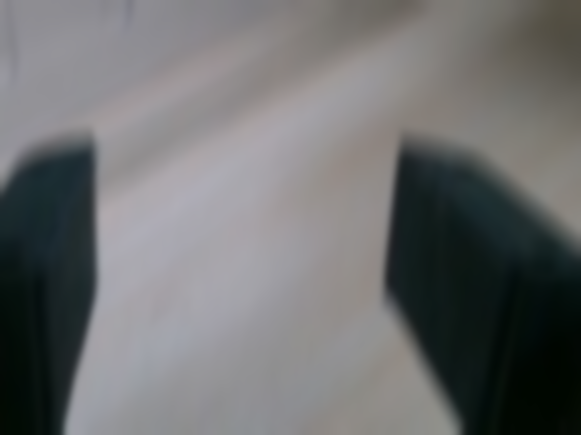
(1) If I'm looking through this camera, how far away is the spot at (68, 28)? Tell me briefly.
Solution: About 0.190 m.
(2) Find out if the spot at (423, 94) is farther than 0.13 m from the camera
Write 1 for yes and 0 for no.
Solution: 1
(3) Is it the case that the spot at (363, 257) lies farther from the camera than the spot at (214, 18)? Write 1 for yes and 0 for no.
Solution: 0
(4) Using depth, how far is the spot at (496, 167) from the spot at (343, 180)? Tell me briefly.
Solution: Roughly 0.047 m.
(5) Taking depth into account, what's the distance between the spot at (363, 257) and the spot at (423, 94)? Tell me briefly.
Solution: ~0.070 m
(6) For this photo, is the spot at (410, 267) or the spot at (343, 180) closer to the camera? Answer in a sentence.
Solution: The spot at (410, 267) sits closer.
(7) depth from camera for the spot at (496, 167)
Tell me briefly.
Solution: Around 0.226 m.
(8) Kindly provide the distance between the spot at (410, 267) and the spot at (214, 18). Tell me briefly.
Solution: Around 0.155 m, point to point.
